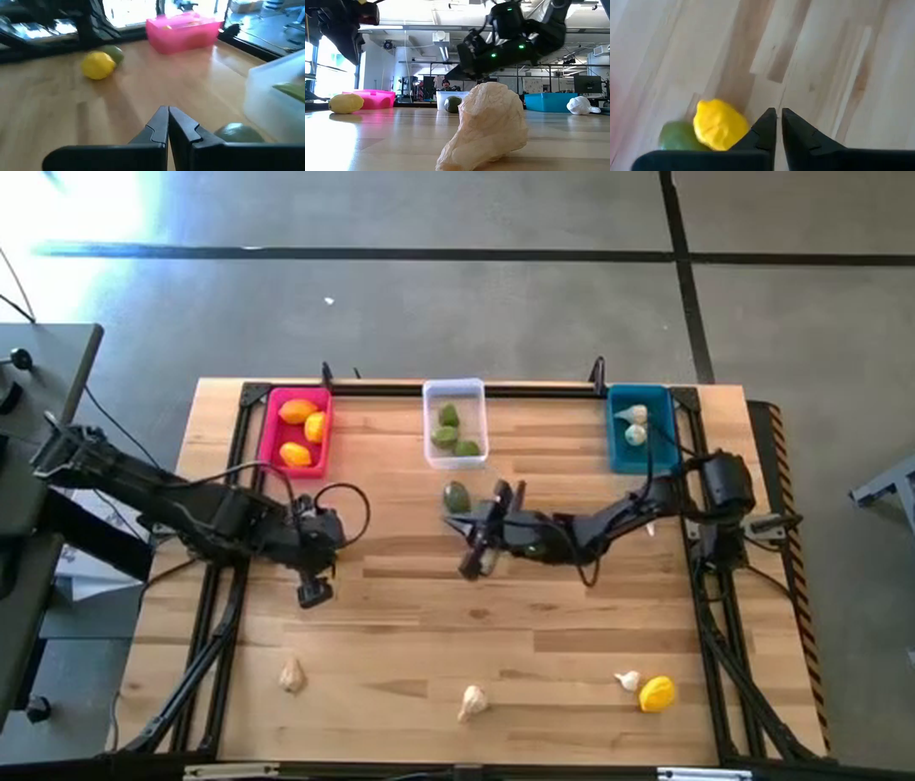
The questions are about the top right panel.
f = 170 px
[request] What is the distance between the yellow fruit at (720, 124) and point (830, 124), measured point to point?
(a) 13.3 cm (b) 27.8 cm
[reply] a
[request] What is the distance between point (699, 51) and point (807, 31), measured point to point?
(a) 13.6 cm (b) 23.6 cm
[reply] a
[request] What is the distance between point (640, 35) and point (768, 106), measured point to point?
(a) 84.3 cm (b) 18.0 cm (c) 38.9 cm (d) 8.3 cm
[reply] b
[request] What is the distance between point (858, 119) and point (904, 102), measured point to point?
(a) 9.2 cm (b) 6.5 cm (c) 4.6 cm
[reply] b
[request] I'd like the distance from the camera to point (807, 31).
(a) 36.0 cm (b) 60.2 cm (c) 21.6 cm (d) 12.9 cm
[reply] c
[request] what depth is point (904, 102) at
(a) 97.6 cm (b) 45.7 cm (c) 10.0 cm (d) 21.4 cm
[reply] d
